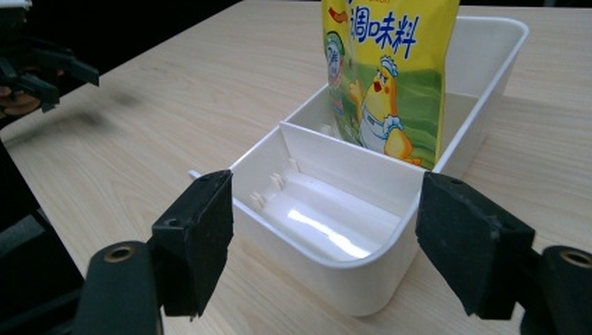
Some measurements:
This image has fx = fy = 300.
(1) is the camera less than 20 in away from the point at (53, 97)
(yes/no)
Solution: Yes
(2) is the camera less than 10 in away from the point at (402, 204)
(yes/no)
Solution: Yes
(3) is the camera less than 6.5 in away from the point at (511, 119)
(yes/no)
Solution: No
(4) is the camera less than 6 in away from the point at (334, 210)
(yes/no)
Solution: No
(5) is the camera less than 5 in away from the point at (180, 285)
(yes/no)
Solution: Yes
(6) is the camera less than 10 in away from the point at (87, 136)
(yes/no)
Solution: No
